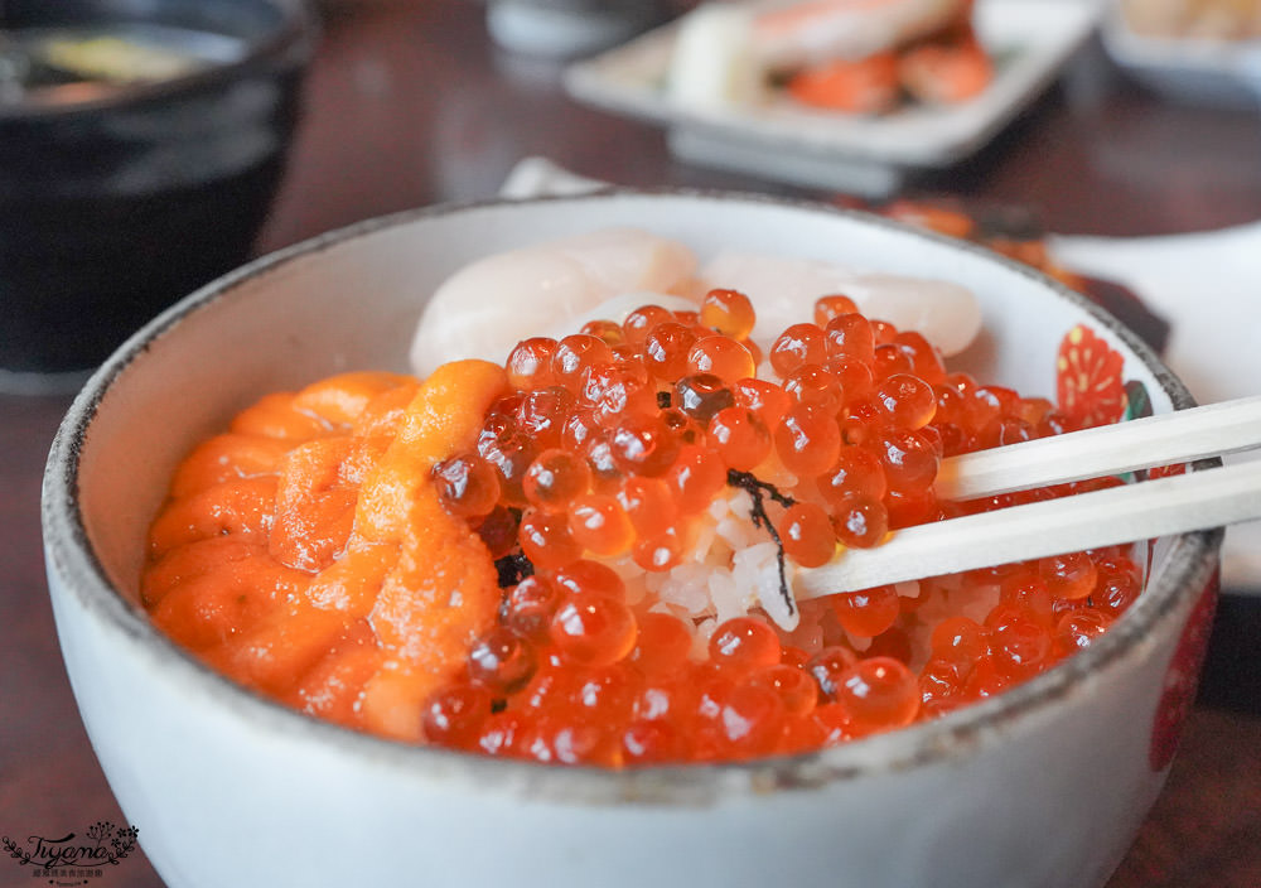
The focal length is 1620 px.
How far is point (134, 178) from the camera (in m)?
0.26
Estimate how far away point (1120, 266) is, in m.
0.30
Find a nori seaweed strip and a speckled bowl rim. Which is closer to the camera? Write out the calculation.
Nori seaweed strip: pixel (766, 521), depth ≈ 17.9 cm
Speckled bowl rim: pixel (589, 780), depth ≈ 13.8 cm
Compare the depths: 13.8 < 17.9
Answer: speckled bowl rim
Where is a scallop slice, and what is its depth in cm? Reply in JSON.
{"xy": [541, 293], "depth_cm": 22.6}
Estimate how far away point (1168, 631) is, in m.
0.15
